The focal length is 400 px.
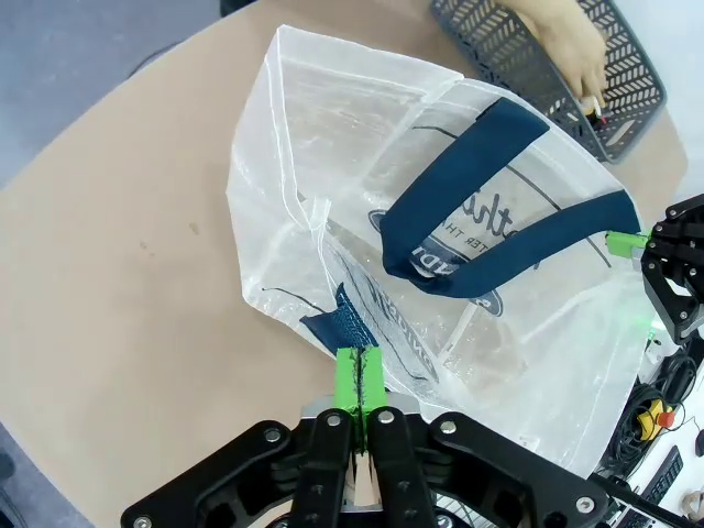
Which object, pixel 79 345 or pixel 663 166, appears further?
pixel 663 166

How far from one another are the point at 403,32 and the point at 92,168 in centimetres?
39.8

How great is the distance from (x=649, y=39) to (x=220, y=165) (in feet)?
3.261

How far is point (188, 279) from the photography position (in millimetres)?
393

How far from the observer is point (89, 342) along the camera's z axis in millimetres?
368

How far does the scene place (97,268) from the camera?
14.45 inches

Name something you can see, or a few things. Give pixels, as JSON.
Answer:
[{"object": "navy handle", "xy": [468, 182]}]

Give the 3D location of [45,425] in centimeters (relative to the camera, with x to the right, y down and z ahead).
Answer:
(-36.9, 18.9, 35.4)

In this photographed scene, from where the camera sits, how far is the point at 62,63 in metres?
1.048

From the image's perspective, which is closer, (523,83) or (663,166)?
(523,83)

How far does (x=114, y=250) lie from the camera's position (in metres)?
0.371

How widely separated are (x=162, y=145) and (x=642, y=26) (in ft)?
3.443

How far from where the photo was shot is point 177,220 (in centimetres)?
38.6

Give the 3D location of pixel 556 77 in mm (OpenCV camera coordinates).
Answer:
(215, -201, 346)

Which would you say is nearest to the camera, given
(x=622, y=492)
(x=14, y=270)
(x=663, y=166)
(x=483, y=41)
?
(x=14, y=270)

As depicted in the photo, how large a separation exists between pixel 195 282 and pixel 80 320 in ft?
0.470

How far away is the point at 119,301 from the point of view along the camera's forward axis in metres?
0.375

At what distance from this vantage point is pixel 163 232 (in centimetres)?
38.3
